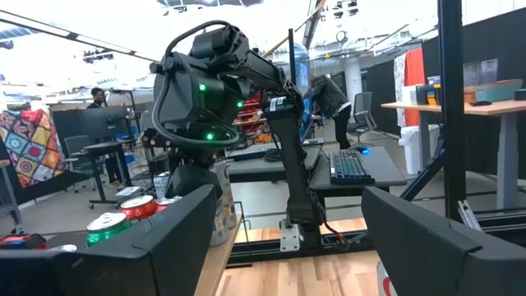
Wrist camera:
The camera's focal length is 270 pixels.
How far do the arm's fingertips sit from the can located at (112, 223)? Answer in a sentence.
The Euclidean distance from the gripper fingertips to the can located at (112, 223) is 14.8 inches.

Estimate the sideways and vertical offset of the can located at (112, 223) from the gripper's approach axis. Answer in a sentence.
To line the gripper up with the can located at (112, 223) in its own frame, it should move 9.3 inches left and 7.0 inches down.

